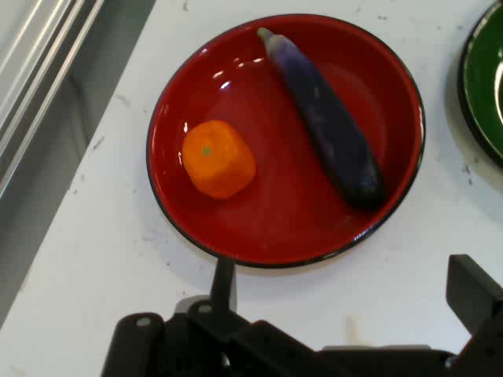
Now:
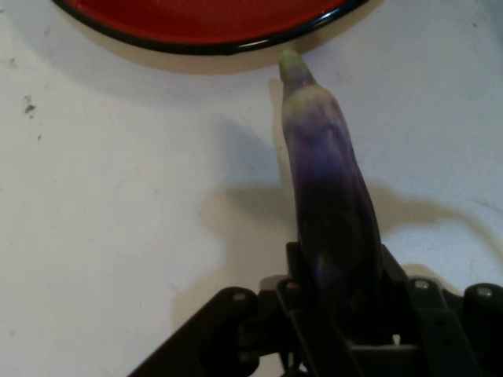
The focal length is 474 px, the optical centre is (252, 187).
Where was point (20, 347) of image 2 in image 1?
out of view
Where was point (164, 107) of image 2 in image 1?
[294, 291]
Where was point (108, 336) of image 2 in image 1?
out of view
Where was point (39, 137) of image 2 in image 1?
hidden
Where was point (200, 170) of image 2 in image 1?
[330, 324]
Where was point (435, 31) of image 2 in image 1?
[440, 204]
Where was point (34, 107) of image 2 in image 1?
hidden
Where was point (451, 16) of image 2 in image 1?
[445, 194]
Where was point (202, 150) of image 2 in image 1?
[327, 311]
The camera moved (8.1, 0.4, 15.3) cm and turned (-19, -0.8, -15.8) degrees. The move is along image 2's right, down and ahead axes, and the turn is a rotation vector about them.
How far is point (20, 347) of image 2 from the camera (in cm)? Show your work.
In image 1: out of view, so can't triangulate
Estimated depth ≈ 25.2 cm
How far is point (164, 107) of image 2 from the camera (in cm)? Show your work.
In image 1: (294, 291)
Lens distortion: small
With the camera's turn undone = (294, 291) rotated by (19, 0.8, 15.8) degrees = (292, 142)
Parallax in x = 292 - 164 = 128 px
Pixels from centre = 292 - 252 = 40 px
Depth = (focal length × move right - pixels from centre × move ahead) / parallax = (474 × 8.1 - 40 × 15.3) / 128 = (3839.4 - 612) / 128 = 3227.4 / 128 = 25.2 cm
